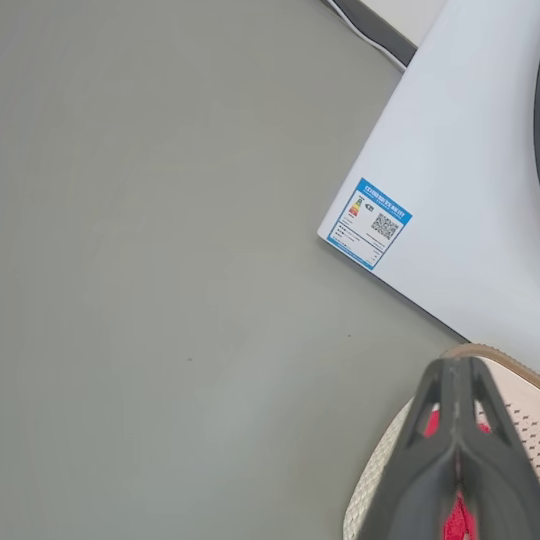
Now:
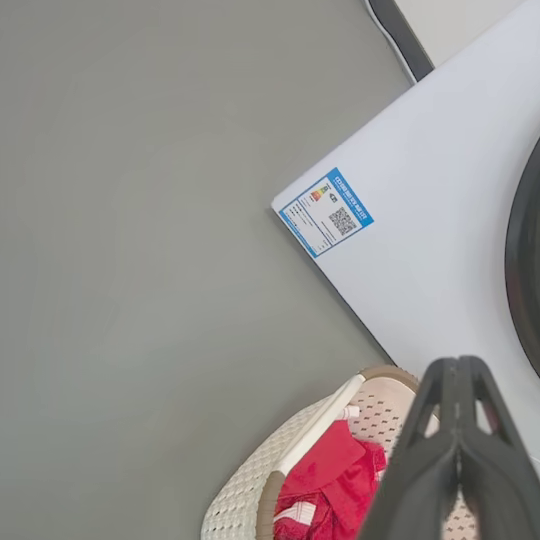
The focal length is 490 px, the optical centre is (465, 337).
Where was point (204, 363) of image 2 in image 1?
[304, 393]
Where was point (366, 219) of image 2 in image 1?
[405, 216]
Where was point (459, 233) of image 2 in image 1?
[495, 199]
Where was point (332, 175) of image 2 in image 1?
[361, 186]
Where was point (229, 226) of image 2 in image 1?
[288, 265]
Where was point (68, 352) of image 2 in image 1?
[188, 415]
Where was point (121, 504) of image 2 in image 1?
[270, 533]
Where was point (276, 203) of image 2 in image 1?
[322, 231]
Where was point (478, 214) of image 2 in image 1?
[507, 173]
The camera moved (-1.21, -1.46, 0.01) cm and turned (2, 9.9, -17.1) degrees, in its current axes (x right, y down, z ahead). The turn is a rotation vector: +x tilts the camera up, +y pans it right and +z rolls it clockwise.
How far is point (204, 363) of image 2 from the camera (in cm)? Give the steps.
Match in image 1: (304, 393)
Lens distortion: small
Corrected for the turn = (304, 393) rotated by (-2, -9.9, 17.1) degrees = (191, 348)
Shift in y = 348 − 363 = -15 px
Pixels from centre = 348 − 337 = 11 px
Depth = (focal length × move down − pixels from centre × move ahead) / shift = (490 × (-1.46) − 11 × 0.01) / (-15) = (-715.4 − 0.11) / (-15) = -715.51 / (-15) = 47.7 cm
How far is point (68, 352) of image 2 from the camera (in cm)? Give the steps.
Match in image 1: (188, 415)
Lens distortion: too large to triangulate
Estimated depth ≈ 39.1 cm
